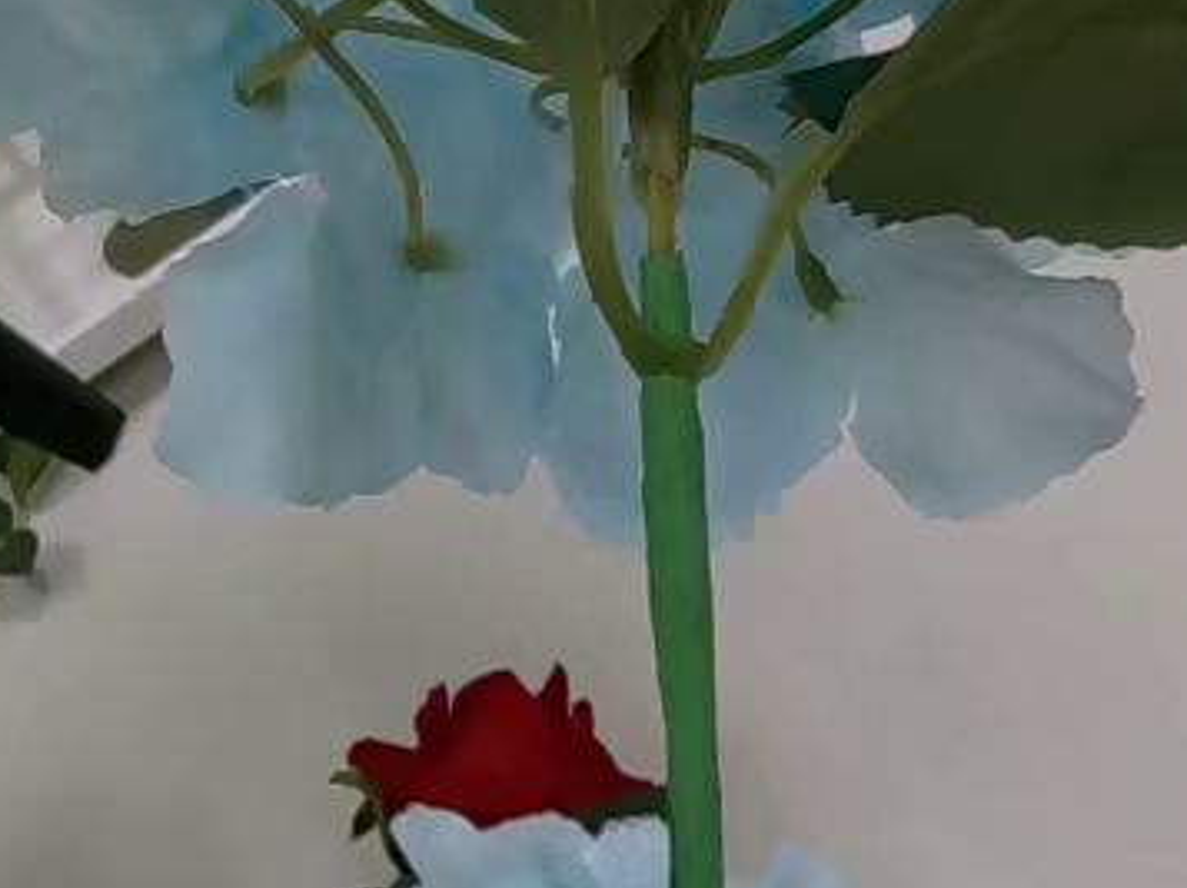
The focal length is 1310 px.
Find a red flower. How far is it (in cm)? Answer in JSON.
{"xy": [487, 749], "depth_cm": 34.0}
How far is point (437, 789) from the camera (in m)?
0.336
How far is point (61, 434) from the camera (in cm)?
37.9
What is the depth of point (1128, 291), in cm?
45.1
